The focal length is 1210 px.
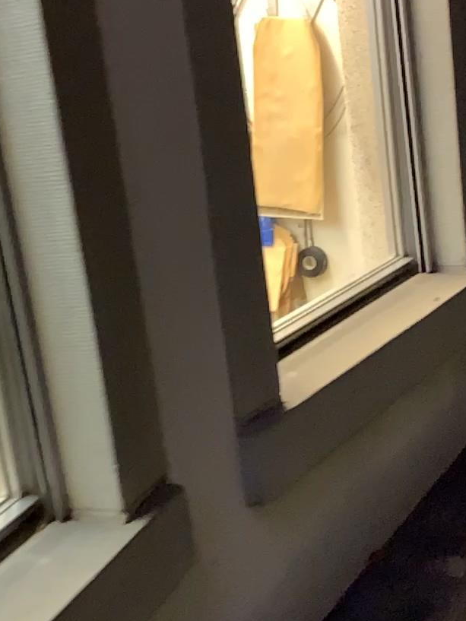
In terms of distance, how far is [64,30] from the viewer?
1.63 metres

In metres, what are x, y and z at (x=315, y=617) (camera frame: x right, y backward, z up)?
(0.16, -2.32, -0.59)

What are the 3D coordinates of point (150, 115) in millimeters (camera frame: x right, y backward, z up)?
(-125, -1830, 295)

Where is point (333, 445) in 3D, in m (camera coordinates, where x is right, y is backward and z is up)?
(0.19, -2.31, -0.26)

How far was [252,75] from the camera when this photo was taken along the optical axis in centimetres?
231

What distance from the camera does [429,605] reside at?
2.31 metres

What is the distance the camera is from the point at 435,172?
2861 mm

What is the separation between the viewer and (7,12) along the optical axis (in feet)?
5.12

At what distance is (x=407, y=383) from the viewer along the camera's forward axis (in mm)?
2596

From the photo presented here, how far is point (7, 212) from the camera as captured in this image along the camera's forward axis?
166cm

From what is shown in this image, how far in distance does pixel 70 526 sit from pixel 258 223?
791 mm

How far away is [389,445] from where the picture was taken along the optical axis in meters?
2.54

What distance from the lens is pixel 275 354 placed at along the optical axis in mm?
2264
